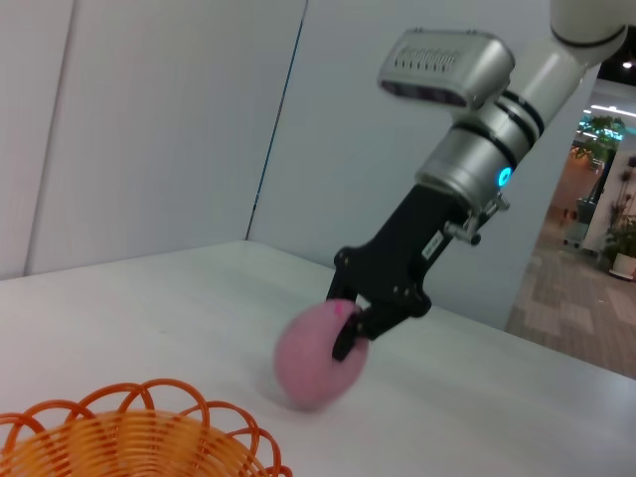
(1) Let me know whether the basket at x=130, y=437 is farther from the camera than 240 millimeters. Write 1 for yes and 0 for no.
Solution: 1
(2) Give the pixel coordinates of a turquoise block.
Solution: I can't find the turquoise block in this picture.
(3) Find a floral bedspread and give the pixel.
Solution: I can't tell, because I don't see any floral bedspread.
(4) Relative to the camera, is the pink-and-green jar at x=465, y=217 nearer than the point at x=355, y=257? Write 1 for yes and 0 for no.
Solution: This photo doesn't show any pink-and-green jar.
